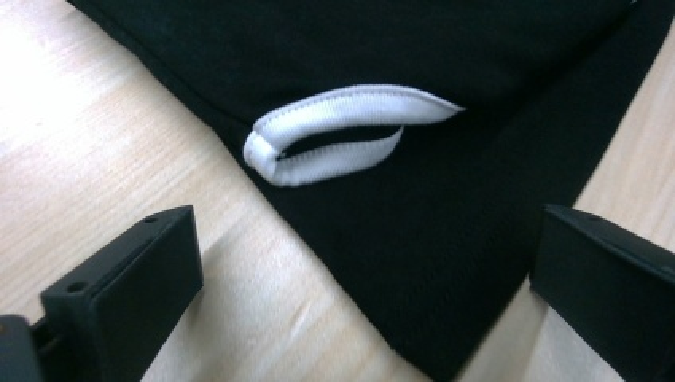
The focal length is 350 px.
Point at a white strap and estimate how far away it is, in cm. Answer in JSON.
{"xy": [362, 105], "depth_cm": 10.6}
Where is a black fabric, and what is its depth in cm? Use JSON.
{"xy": [417, 226], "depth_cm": 11.2}
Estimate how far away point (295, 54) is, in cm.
12.2
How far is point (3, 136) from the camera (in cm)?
12.5
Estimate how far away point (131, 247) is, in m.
0.066
